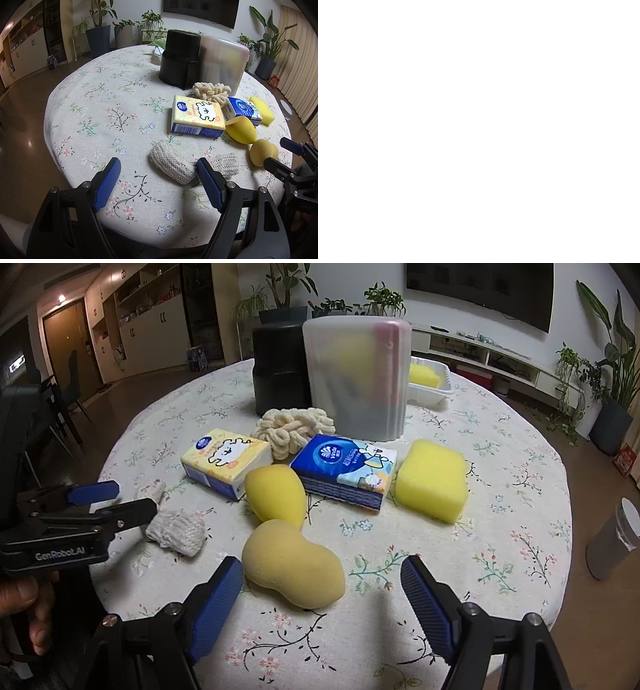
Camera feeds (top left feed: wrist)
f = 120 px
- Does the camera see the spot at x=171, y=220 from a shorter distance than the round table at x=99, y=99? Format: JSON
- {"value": true}
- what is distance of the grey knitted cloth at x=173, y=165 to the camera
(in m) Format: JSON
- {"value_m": 0.115}
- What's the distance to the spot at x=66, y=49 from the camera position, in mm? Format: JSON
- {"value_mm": 1373}
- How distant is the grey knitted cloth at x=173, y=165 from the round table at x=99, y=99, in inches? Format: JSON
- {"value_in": 6.8}
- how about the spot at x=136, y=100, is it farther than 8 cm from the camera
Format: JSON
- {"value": true}
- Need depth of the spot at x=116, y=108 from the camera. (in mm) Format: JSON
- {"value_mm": 189}
